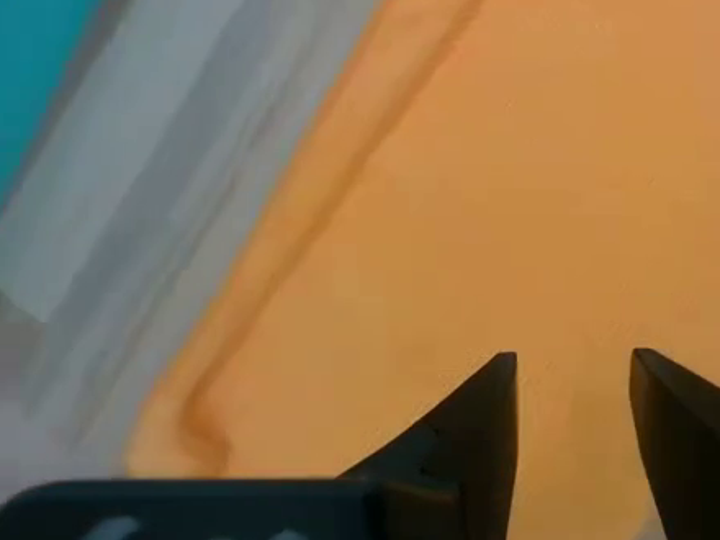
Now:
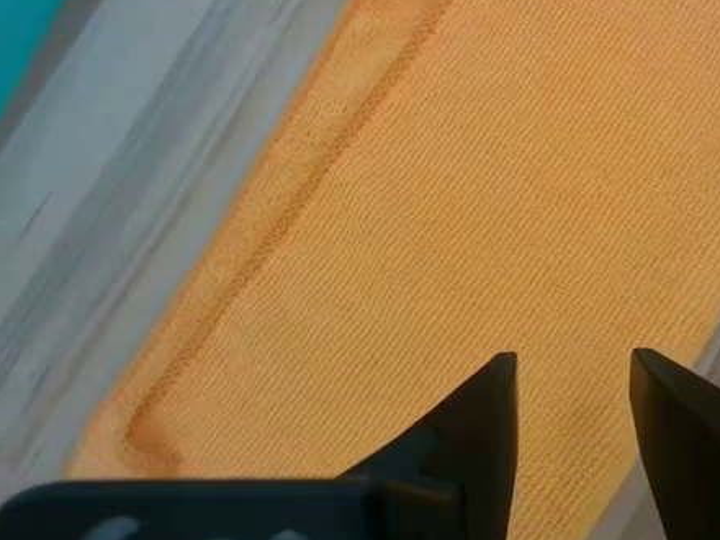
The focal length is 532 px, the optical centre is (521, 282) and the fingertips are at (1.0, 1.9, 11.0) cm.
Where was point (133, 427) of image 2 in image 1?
[186, 412]
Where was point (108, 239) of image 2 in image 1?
[157, 224]
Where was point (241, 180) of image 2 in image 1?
[284, 167]
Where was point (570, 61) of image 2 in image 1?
[623, 44]
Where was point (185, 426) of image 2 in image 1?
[236, 411]
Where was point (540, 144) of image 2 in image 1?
[594, 131]
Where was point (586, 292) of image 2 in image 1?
[640, 283]
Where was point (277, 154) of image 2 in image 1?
[320, 139]
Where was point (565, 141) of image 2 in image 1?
[619, 128]
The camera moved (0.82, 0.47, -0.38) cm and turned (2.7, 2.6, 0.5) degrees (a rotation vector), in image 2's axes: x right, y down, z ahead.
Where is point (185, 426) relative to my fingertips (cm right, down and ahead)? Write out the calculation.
Match in image 1: (236, 411)
Lens distortion: small
Without the rotation = (236, 411) rotated by (-2.7, -2.6, -0.5) degrees = (201, 444)
Parallax in y = 444 - 426 = 18 px
Pixels from centre = 444 - 282 = 162 px
Depth = (focal length · move down - pixels from centre · move ahead) / parallax = (532 · 0.47 - 162 · (-0.38)) / 18 = (250.04 - (-61.56)) / 18 = 311.6 / 18 = 17.3 cm
Right of the camera ≈ -11.1 cm
Down from the camera ≈ 4.7 cm
From the fingertips = (right, down, depth) - fingertips = (-11.1, 4.7, 17.3) - (1.0, 1.9, 11.0) = (-12.1, 2.8, 6.3) cm
Between the fingers? no
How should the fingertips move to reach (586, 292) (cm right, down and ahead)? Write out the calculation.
Match in image 1: (640, 283)
Lens distortion: small
Without the rotation = (640, 283) rotated by (-2.7, -2.6, -0.5) degrees = (615, 307)
Parallax in x = 615 - 586 = 29 px
Pixels from centre = 615 - 521 = 94 px
Depth = (focal length · move right - pixels from centre · move ahead) / parallax = (532 · 0.82 - 94 · (-0.38)) / 29 = (436.24 - (-35.72)) / 29 = 471.96 / 29 = 16.3 cm
Right of the camera = (x - centre x) · depth / focal length = (586 - 521) · 16.3 / 532 = 2.0 cm
Down from the camera = (y - centre y) · depth / focal length = (292 - 282) · 16.3 / 532 = 0.3 cm
From the fingertips = (right, down, depth) - fingertips = (2.0, 0.3, 16.3) - (1.0, 1.9, 11.0) = (1.0, -1.6, 5.3) cm
Between the fingers? no
